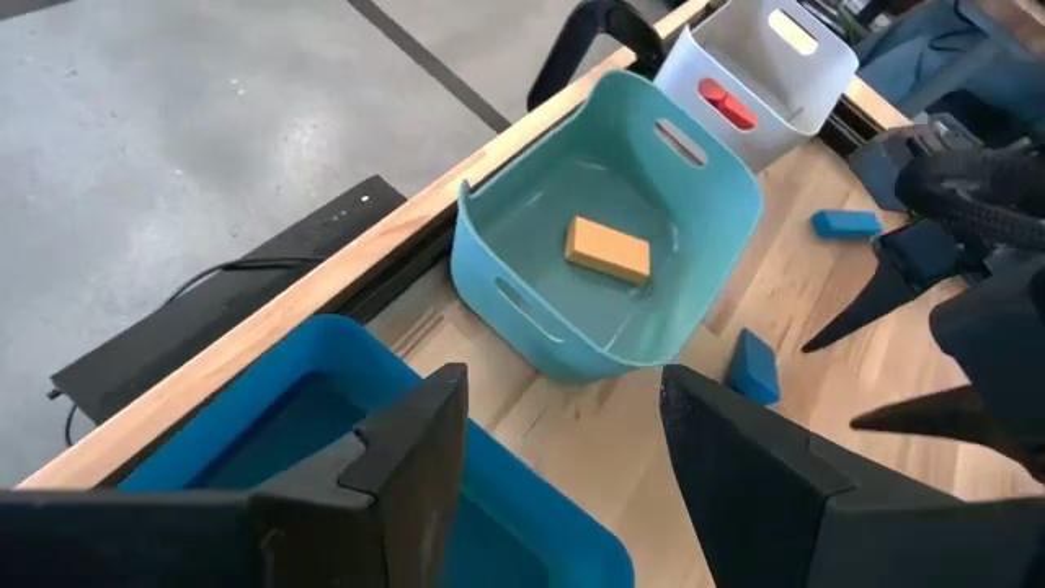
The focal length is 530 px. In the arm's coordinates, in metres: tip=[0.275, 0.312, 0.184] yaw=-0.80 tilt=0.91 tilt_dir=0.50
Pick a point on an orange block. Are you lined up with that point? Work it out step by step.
Orange block: at (608, 250)
Where the gripper would land if lowered vertically: (422, 515)
Error right in the picture ≈ 0.110 m
Error up in the picture ≈ 0.176 m
Picture right, in the arm's axes = (cos(yaw), sin(yaw)) = (cos(-0.80), sin(-0.80)) = (0.697, -0.717)
Picture up, in the arm's axes = (-sin(yaw), cos(yaw)) = (0.717, 0.697)
Move = error right × picture right + error up × picture up = 0.110 × (0.697, -0.717) + 0.176 × (0.717, 0.697) = (0.203, 0.044) m
New position = tip + move = (0.275, 0.312) + (0.203, 0.044) = (0.478, 0.356) m
Distance to move = √(0.203² + 0.044²) = 0.208 m
Lined up (within 0.02 m)? 0.208 ≥ 0.02, so no
